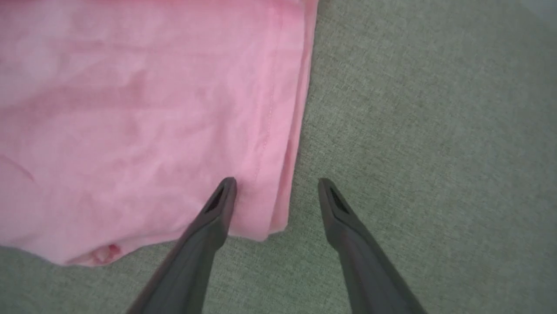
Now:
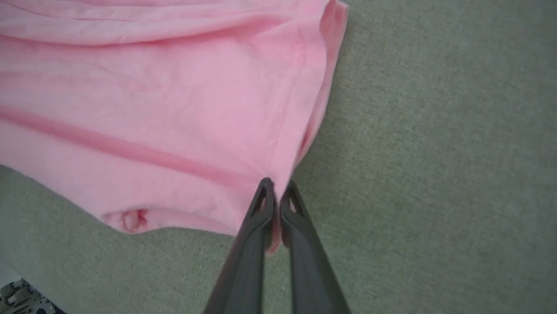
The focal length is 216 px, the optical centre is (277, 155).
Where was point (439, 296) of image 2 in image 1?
out of view
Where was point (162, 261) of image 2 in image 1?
out of view
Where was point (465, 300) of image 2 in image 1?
out of view
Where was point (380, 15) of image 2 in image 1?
[382, 83]
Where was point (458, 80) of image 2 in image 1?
[448, 171]
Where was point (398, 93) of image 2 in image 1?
[391, 183]
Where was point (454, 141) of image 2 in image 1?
[436, 238]
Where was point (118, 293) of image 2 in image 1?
out of view
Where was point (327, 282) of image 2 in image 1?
on the gripper
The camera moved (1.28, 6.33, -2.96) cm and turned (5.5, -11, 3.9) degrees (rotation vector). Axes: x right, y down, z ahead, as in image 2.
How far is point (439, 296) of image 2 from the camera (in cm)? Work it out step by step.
Same point in image 1: out of view, so can't triangulate
Estimated depth: about 12.4 cm
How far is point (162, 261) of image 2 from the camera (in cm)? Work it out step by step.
Same point in image 1: out of view, so can't triangulate
Estimated depth: about 14.3 cm
